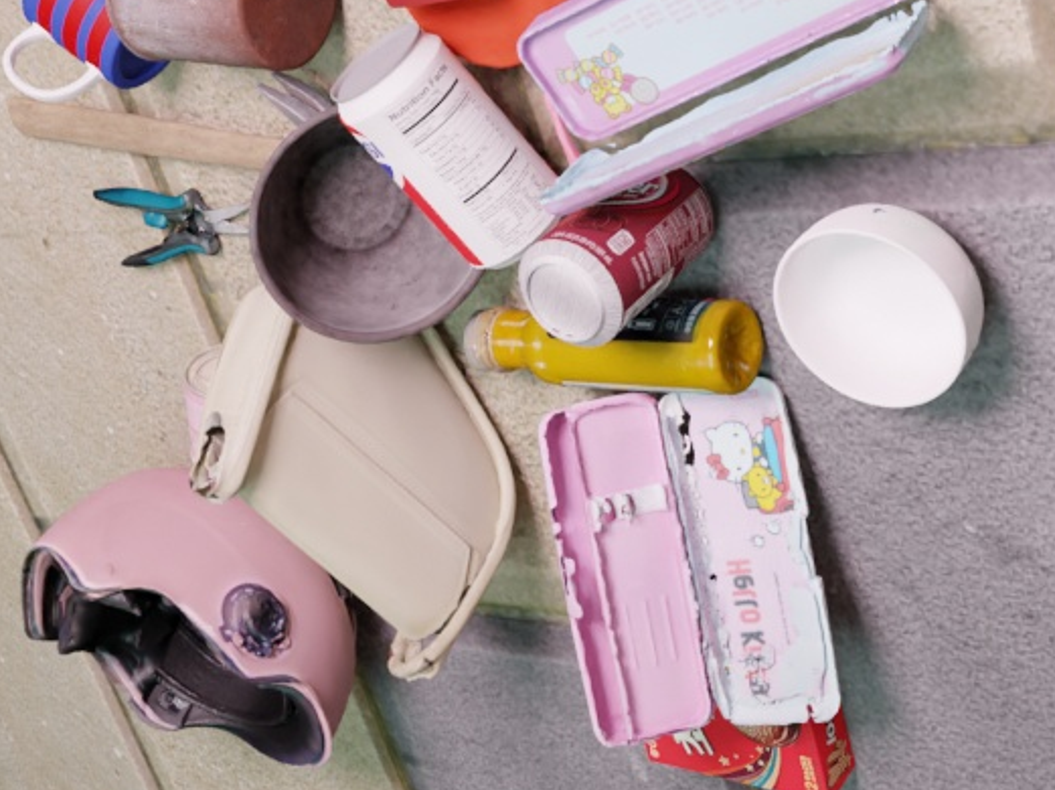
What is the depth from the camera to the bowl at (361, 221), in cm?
109.3
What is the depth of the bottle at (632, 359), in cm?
107.4
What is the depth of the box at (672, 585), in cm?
107.4
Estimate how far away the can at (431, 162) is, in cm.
102.6
